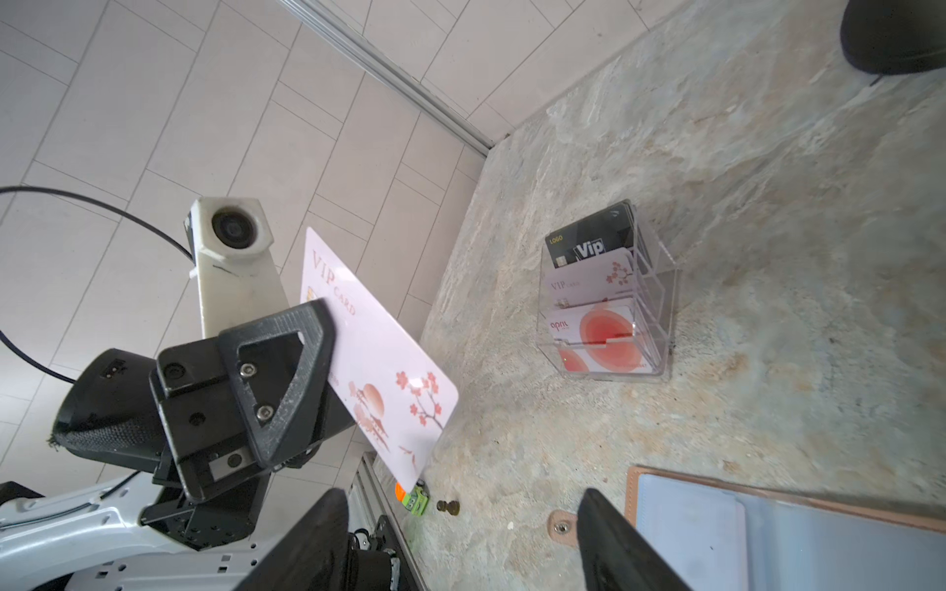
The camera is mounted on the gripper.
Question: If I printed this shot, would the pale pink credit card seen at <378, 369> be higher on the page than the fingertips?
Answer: Yes.

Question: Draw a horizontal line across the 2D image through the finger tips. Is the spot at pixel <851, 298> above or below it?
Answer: Above.

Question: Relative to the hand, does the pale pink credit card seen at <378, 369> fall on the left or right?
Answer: Left.

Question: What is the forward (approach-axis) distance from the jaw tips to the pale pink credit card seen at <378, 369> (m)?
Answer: 0.041 m.

